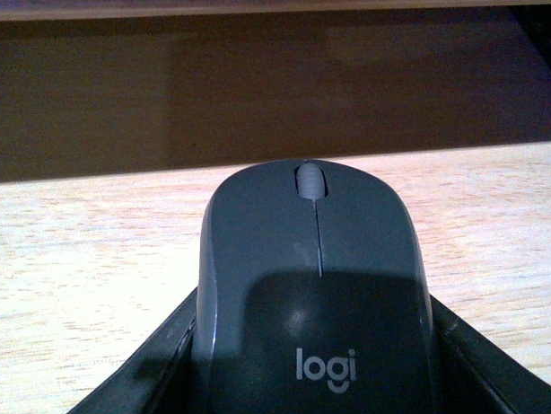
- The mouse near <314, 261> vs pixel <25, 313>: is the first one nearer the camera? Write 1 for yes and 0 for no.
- 1
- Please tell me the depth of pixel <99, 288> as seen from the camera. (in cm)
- Roughly 10.6 cm
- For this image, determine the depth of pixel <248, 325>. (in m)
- Roughly 0.072 m
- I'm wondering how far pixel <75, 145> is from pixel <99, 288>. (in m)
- Roughly 0.056 m
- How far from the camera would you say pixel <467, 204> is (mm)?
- Roughly 127 mm
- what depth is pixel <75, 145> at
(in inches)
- Roughly 5.1 in
